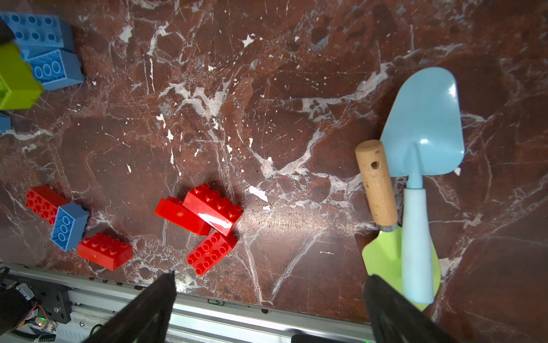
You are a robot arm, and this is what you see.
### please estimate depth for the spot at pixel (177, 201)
24.1 cm

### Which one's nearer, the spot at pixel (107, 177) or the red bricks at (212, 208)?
The red bricks at (212, 208)

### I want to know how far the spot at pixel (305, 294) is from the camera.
24.7 cm

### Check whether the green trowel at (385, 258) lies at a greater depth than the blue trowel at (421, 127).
Yes

